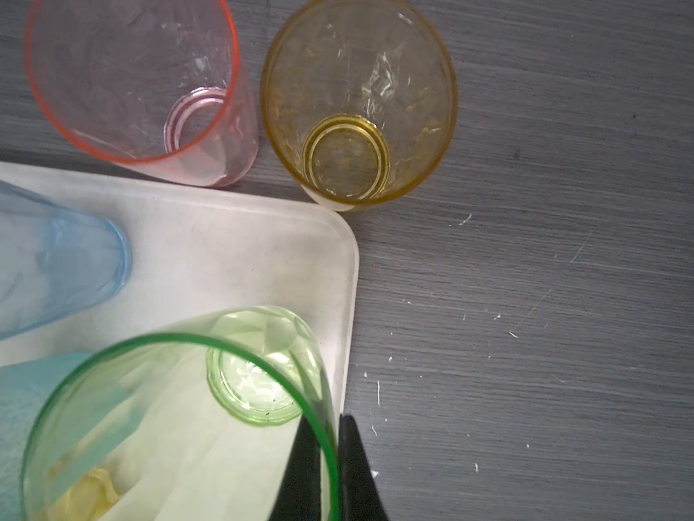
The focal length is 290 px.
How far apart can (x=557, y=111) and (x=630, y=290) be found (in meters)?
0.139

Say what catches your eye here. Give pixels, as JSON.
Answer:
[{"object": "pink tumbler", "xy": [130, 81]}, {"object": "amber tumbler", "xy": [356, 98]}]

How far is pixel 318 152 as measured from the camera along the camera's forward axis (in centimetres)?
20.7

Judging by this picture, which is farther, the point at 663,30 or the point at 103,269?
the point at 663,30

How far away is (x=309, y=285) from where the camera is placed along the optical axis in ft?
0.682

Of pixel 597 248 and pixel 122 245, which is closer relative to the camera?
pixel 122 245

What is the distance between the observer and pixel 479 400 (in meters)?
0.220

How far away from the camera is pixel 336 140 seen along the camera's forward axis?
208 millimetres

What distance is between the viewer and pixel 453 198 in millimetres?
217

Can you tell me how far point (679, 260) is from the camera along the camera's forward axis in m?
0.227

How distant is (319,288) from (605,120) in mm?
247

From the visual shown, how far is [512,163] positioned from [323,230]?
149mm

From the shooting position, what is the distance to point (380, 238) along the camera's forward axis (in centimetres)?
21.4

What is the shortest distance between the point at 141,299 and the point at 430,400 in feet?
0.712

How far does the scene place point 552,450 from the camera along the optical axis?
0.224 meters

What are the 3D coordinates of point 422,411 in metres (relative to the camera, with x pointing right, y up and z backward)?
(0.056, -0.105, -0.218)

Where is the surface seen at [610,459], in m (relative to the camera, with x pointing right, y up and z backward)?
(0.204, -0.144, -0.227)
